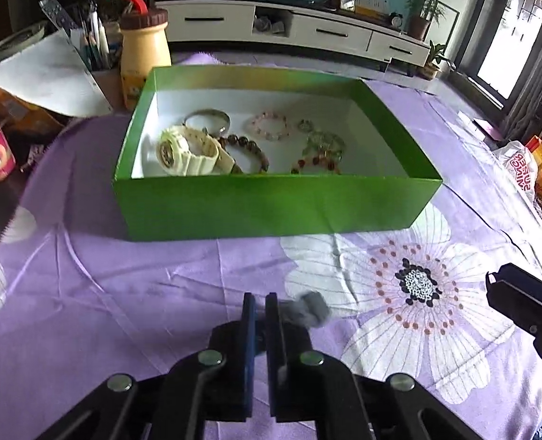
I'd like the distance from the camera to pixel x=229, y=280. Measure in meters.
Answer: 0.221
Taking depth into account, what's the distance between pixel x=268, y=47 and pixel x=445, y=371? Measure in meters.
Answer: 1.957
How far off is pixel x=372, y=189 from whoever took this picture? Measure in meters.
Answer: 0.225
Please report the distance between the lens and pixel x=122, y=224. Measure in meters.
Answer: 0.233
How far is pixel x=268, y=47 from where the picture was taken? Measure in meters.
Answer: 1.681
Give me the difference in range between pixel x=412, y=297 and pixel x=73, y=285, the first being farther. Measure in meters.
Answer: 0.048
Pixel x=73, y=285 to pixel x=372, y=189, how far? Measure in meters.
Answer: 0.253
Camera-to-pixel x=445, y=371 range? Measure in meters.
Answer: 0.194
